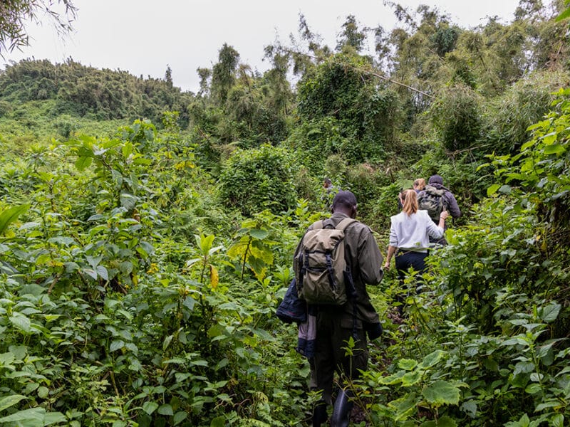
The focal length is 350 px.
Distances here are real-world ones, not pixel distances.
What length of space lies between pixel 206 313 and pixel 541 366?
1946 mm

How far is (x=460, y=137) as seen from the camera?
33.6 feet

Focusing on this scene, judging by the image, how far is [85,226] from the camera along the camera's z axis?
14.9 ft

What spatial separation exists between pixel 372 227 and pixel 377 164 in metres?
4.26

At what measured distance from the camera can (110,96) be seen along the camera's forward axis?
33.8 metres

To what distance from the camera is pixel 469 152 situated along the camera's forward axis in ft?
32.7

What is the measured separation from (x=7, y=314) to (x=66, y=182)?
12.2ft

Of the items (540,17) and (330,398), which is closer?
(330,398)

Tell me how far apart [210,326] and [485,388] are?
1.72m

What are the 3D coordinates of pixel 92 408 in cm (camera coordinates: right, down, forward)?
(-102, 103, 183)

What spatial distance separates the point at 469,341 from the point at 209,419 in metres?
1.73

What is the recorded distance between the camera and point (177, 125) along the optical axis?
6.79 m

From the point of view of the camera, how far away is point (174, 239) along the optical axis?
5429mm

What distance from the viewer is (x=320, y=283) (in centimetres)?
247

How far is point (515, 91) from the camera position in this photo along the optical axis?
8.66 m

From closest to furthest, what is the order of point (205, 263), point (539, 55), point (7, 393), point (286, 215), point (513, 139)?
point (7, 393), point (205, 263), point (286, 215), point (513, 139), point (539, 55)

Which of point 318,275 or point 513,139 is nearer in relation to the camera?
point 318,275

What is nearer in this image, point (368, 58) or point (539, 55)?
point (539, 55)

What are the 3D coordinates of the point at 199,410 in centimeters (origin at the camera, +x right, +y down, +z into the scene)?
(-53, 121, 214)

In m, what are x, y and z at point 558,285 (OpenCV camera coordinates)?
(1.61, 0.42, 2.12)

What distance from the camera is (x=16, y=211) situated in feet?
6.69

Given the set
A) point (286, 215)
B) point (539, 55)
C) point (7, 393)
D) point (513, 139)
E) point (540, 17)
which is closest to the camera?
point (7, 393)

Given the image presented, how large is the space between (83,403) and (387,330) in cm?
258
